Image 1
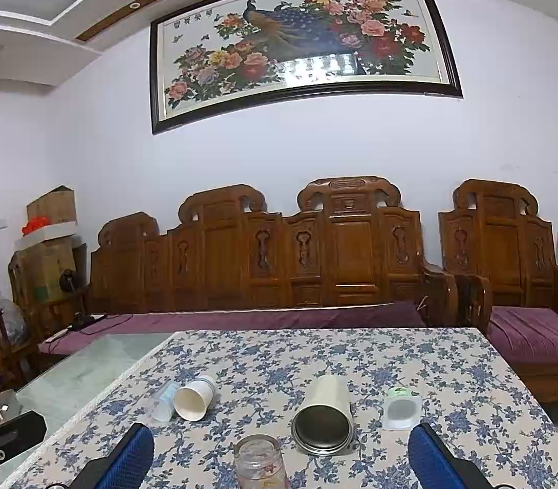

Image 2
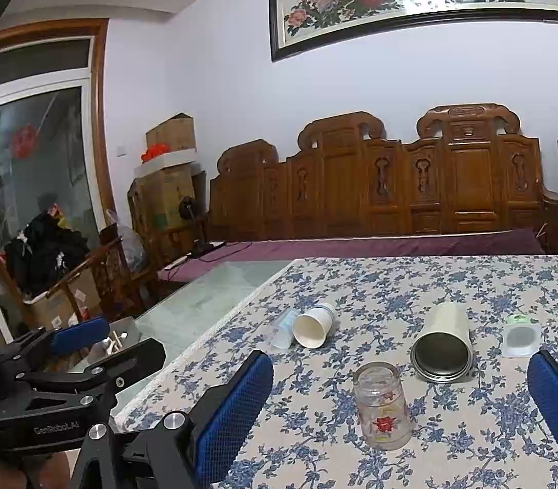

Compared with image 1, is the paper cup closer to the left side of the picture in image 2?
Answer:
No
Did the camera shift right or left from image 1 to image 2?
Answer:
Left
